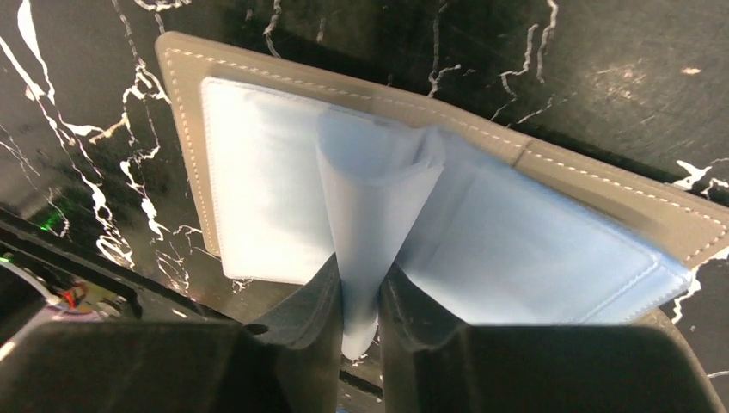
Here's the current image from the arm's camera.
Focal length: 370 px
Question: point (683, 233) further than 6 cm from cam
Yes or no?
Answer: yes

Question: point (591, 89) further than 7 cm from cam
Yes or no?
Answer: yes

Question: point (181, 132) further than 6.1 cm from cam
Yes or no?
Answer: yes

